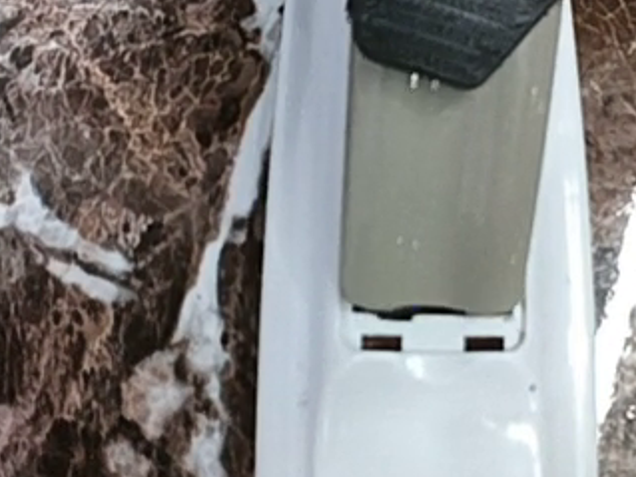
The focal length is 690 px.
So which is further, the spot at column 36, row 306 or the spot at column 391, row 464? Answer in a sentence. The spot at column 36, row 306 is more distant.
So which is further, the spot at column 180, row 8 or the spot at column 286, row 394? Answer in a sentence. The spot at column 180, row 8 is more distant.
So which is further, the spot at column 228, row 124 or the spot at column 557, row 458? Answer in a sentence. The spot at column 228, row 124 is more distant.
